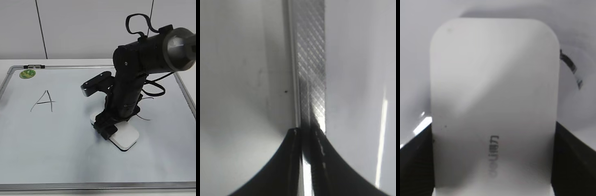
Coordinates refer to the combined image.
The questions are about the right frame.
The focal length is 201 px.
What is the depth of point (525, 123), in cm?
9.8
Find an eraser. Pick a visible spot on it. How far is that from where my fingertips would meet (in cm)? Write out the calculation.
Where the fingertips would meet: pixel (492, 133), depth ≈ 12.1 cm
Eraser: pixel (493, 82), depth ≈ 9.6 cm
Forward = object depth - fingertip depth = 9.6 - 12.1 = -2.5 cm
Right of the fingertips ≈ 0.1 cm
Down from the fingertips ≈ -3.0 cm
Distance = √(forward² + right² + down²) = √((-2.5)² + 0.1² + (-3.0)²) = 3.9 cm
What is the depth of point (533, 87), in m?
0.10
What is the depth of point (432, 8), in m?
0.13
